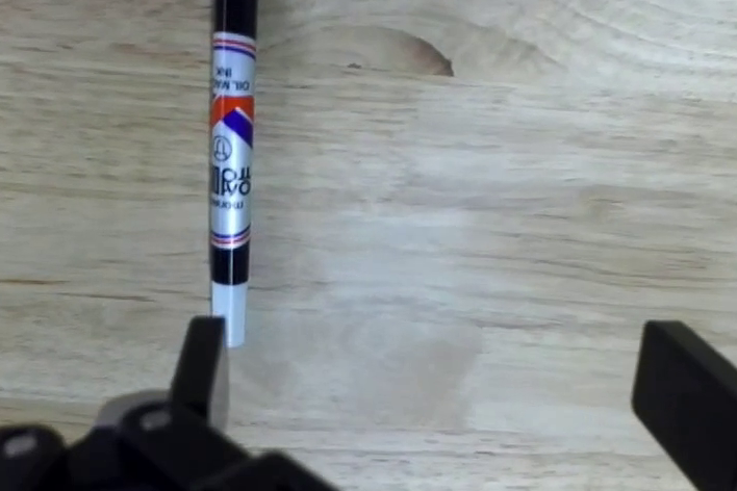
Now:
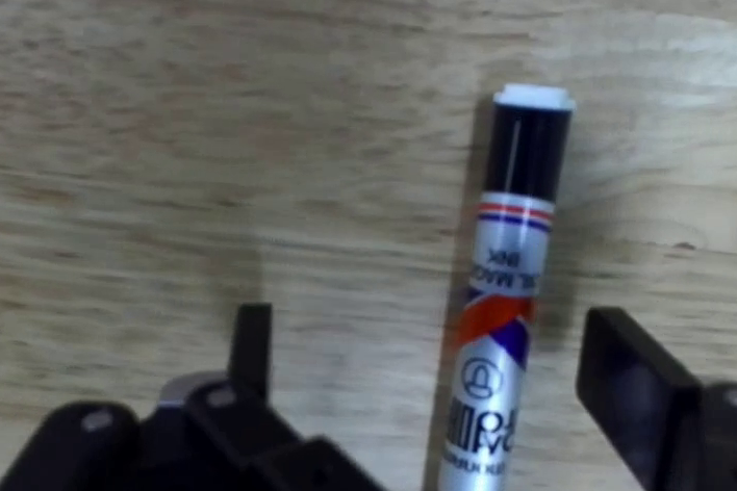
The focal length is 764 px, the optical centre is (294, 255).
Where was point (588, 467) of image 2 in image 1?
[313, 213]
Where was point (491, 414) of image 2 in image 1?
[229, 170]
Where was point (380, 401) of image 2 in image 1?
[175, 171]
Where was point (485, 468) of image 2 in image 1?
[232, 205]
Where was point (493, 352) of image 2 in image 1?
[225, 131]
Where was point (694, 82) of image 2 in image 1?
out of view
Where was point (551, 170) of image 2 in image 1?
[249, 16]
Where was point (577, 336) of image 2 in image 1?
[294, 127]
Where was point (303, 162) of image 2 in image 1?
[110, 20]
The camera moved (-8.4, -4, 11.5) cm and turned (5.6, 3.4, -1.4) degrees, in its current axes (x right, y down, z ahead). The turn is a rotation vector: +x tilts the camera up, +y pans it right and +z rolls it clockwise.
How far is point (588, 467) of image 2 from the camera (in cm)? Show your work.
In image 1: (313, 213)
Lens distortion: small
Corrected for the turn = (313, 213) rotated by (-5.6, -3.4, 1.4) degrees = (268, 288)
Disparity in x = 268 - 588 = -320 px
Pixels from centre = 268 - 294 = -26 px
Depth = (focal length * move right - pixels from centre * move ahead) / disparity = (764 * (-8.4) - (-26) * 11.5) / (-320) = (-6417.6 - (-299)) / (-320) = -6118.6 / (-320) = 19.1 cm
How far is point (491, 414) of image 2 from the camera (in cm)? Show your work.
In image 1: (229, 170)
Lens distortion: small
Corrected for the turn = (229, 170) rotated by (-5.6, -3.4, 1.4) degrees = (185, 243)
Disparity in x = 185 - 491 = -306 px
Pixels from centre = 185 - 294 = -109 px
Depth = (focal length * move right - pixels from centre * move ahead) / disparity = (764 * (-8.4) - (-109) * 11.5) / (-306) = (-6417.6 - (-1253.5)) / (-306) = -5164.1 / (-306) = 16.9 cm
